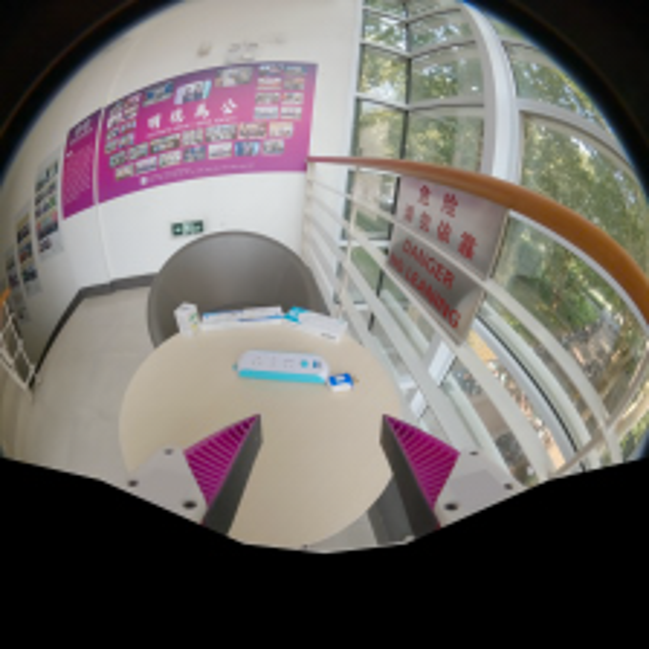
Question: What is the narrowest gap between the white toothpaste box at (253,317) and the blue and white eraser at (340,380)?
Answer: roughly 224 millimeters

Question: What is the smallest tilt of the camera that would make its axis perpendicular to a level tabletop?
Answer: roughly 53 degrees

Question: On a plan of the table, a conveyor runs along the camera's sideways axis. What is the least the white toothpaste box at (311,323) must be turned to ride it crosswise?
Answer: roughly 73 degrees

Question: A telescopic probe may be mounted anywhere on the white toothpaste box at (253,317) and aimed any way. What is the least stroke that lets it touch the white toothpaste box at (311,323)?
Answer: roughly 10 millimeters

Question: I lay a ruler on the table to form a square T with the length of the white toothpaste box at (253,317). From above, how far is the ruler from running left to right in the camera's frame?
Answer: roughly 72 degrees

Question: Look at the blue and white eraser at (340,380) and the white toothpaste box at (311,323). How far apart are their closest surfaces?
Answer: roughly 126 millimeters

